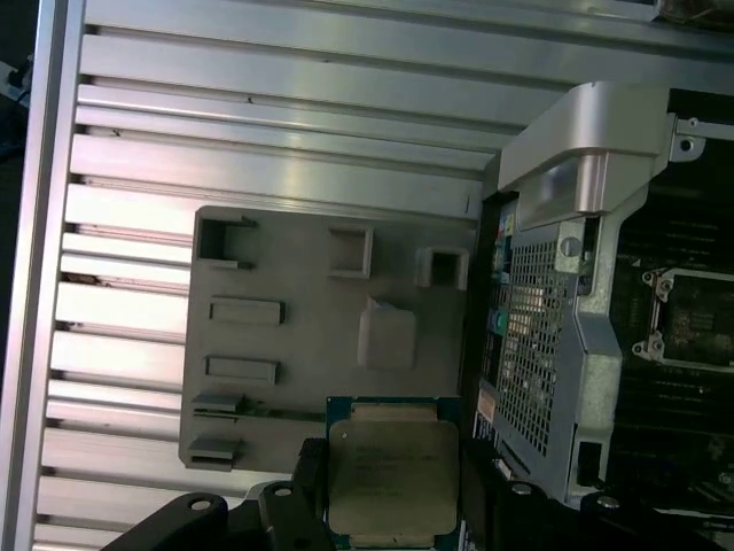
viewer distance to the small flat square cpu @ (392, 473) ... 0.15 meters.
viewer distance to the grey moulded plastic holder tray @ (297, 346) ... 0.36 meters.
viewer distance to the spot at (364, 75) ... 0.36 meters.
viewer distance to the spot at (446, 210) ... 0.36 meters.
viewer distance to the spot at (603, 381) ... 0.20 meters.
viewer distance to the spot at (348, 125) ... 0.36 meters.
